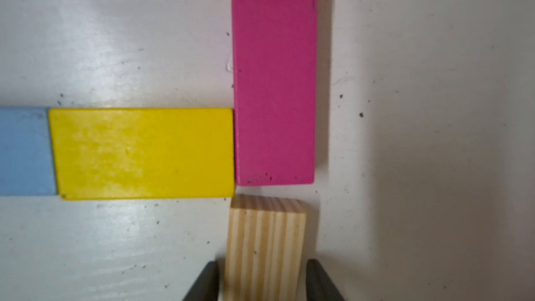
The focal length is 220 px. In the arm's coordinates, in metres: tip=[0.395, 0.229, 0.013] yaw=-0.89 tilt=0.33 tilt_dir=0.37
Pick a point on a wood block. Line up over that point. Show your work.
Wood block: at (264, 229)
Going straight down, the gripper lands at: (261, 274)
Gap right in the picture ~ 0.001 m
Gap up in the picture ~ 0.022 m
Picture right, in the arm's axes = (cos(yaw), sin(yaw)) = (cos(-0.89), sin(-0.89)) = (0.629, -0.777)
Picture up, in the arm's axes = (-sin(yaw), cos(yaw)) = (0.777, 0.629)
Move = gap right * picture right + gap up * picture up = 0.001 * (0.629, -0.777) + 0.022 * (0.777, 0.629) = (0.018, 0.013) m
Goal = tip + move = (0.395, 0.229) + (0.018, 0.013) = (0.413, 0.242) m
Distance to move = sqrt(0.018**2 + 0.013**2) = 0.022 m
Lined up already (within 0.02 m)? 0.022 >= 0.02, so no
